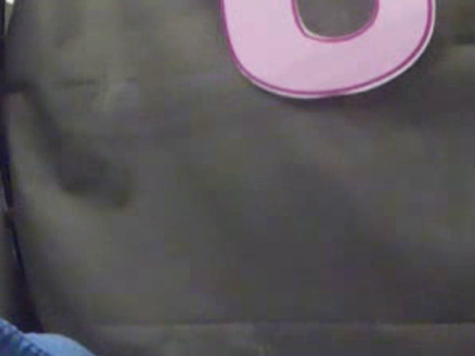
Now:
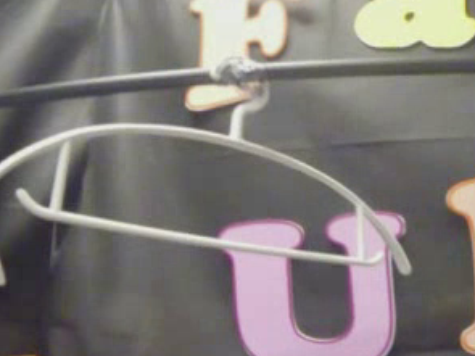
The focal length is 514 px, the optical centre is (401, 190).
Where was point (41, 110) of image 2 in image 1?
out of view
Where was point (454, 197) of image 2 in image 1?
out of view
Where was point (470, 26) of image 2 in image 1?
out of view
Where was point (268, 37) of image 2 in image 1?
out of view
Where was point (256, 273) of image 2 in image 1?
out of view
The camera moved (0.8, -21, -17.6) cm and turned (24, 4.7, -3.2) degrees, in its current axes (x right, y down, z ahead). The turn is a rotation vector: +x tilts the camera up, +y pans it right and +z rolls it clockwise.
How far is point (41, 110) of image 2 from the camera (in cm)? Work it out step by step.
Match in image 1: out of view, so can't triangulate
Depth by eye ≈ 72.8 cm
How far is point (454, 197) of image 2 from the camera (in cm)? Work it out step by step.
Match in image 1: out of view, so can't triangulate
Depth by eye ≈ 78.6 cm
